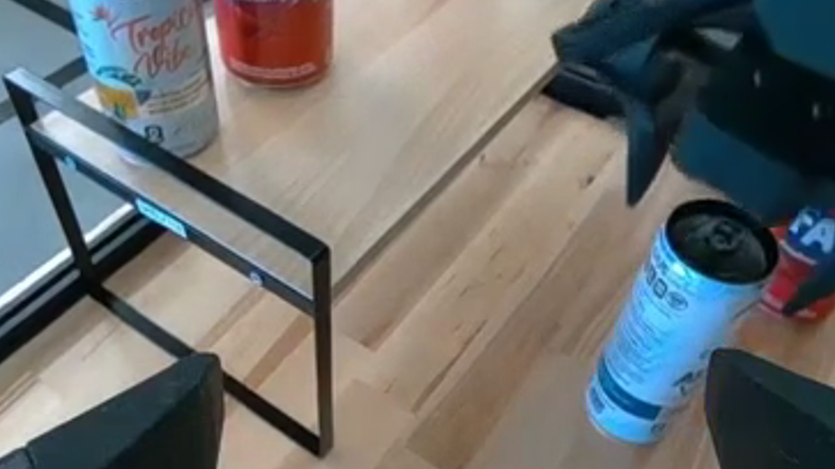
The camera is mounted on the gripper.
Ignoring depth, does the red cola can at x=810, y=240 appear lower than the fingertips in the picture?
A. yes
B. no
B

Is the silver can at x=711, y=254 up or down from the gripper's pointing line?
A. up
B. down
B

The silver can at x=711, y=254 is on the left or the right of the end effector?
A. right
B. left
A

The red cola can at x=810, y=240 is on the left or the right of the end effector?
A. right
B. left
A

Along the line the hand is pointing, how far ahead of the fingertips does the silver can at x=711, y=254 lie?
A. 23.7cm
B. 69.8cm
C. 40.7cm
A

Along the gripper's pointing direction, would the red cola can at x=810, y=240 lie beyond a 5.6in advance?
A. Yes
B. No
A

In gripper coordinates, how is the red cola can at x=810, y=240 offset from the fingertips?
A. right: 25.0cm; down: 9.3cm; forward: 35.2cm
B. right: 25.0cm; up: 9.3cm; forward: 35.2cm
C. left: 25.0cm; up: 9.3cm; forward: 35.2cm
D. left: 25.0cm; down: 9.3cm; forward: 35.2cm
A

